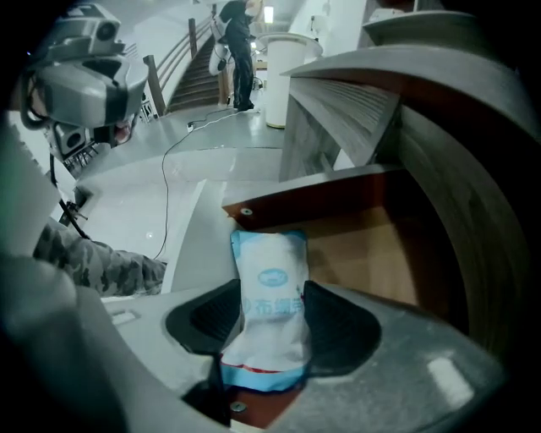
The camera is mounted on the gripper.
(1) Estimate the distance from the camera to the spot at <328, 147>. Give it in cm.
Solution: 66.0 cm.
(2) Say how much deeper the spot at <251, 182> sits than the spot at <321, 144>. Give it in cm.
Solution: 38.5 cm.
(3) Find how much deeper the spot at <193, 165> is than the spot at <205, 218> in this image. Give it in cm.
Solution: 76.7 cm.
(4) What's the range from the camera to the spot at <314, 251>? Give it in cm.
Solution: 12.1 cm.
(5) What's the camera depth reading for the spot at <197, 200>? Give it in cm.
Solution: 9.8 cm.
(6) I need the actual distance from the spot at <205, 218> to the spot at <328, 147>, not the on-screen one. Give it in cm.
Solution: 79.4 cm.
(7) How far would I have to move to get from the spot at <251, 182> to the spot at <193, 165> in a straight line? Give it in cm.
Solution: 49.3 cm.
